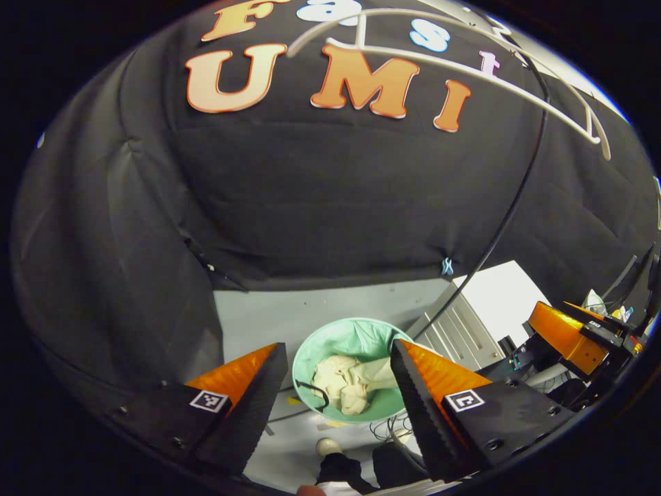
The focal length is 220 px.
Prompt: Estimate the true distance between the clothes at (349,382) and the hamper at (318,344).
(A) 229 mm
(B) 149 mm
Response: (A) 229 mm

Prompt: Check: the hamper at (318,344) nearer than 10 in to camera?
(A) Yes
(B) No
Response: (B) No

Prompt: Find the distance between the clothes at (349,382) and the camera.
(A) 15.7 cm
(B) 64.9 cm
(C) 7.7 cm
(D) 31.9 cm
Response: (B) 64.9 cm

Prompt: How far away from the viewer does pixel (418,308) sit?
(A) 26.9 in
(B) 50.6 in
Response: (B) 50.6 in

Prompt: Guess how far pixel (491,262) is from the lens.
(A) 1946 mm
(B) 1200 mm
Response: (B) 1200 mm

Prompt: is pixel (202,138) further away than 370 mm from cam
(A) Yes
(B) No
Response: (A) Yes

